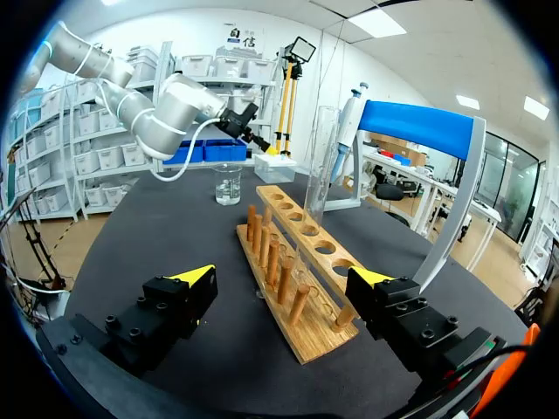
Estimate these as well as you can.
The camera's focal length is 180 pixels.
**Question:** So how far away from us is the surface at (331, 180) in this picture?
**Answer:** ~0.352 meters

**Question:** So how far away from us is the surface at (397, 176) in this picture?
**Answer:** ~2.680 meters

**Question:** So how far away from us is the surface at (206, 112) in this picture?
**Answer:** ~0.400 meters

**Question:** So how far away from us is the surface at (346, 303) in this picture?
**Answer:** ~0.119 meters

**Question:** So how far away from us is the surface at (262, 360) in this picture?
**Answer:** ~0.126 meters

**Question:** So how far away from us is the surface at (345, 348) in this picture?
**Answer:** ~0.140 meters

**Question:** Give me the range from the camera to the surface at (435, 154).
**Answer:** ~4.009 meters

